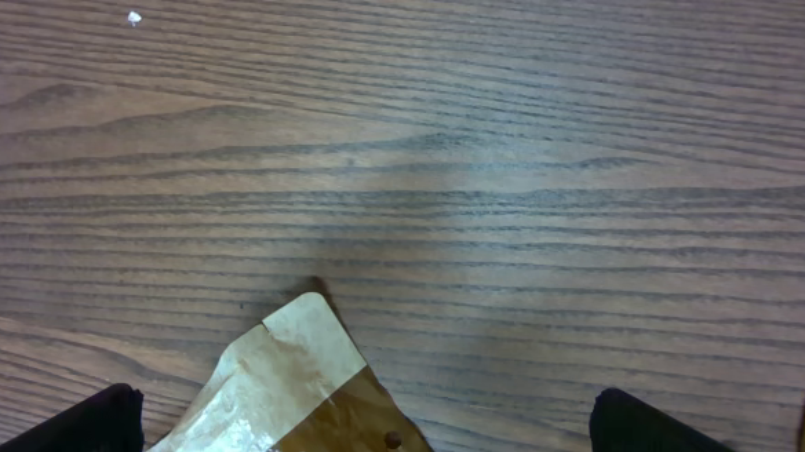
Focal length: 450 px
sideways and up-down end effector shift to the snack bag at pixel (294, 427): Left: 3.5 cm and down: 7.3 cm.
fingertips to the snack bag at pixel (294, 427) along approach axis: 6.4 cm.
